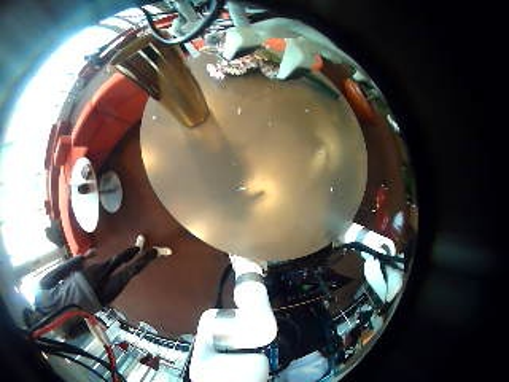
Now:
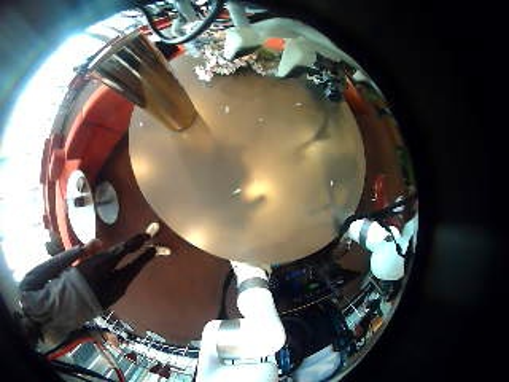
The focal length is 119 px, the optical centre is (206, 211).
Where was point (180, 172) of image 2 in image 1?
[189, 166]
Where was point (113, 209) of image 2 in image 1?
[116, 197]
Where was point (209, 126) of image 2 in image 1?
[220, 125]
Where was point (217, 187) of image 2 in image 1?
[223, 183]
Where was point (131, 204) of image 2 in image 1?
[133, 194]
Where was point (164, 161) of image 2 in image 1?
[174, 155]
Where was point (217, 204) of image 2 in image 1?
[221, 199]
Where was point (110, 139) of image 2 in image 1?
[118, 128]
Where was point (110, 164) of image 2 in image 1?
[116, 154]
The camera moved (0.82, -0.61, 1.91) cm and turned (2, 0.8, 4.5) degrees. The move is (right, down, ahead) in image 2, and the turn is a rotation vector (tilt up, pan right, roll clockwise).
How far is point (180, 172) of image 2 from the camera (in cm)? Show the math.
Same point in image 1: (189, 166)
Lens distortion: small
Without the rotation = (189, 166) rotated by (-2, -0.8, -4.5) degrees = (184, 172)
Disparity in x = 184 - 180 = 4 px, too small to triangulate
Depth by eye ~ 32.3 cm
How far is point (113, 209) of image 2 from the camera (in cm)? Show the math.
Same point in image 1: (116, 197)
Lens distortion: too large to triangulate
Depth by eye ~ 138.0 cm
